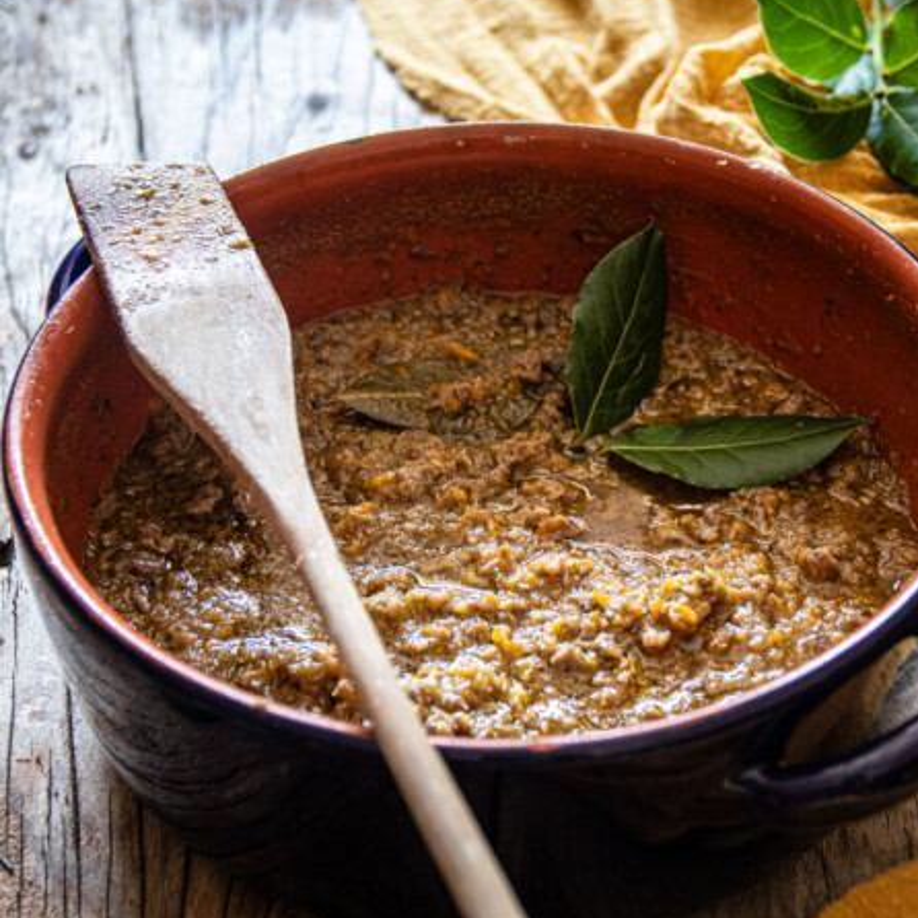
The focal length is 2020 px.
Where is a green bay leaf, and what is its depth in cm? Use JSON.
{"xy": [733, 447], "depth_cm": 50.7}
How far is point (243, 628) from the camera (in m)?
0.466
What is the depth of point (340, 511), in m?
0.494
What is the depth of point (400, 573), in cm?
47.8
